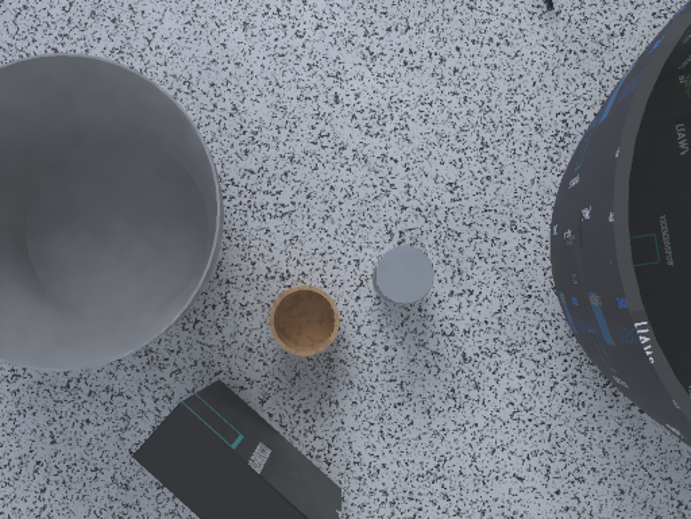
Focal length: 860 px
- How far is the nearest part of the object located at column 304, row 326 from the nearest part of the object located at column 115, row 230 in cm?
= 3.3
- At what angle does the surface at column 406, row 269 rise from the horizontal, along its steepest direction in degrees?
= 0
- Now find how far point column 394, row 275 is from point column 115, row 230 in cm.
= 15.0
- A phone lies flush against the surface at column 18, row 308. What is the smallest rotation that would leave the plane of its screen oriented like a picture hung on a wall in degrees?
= 15
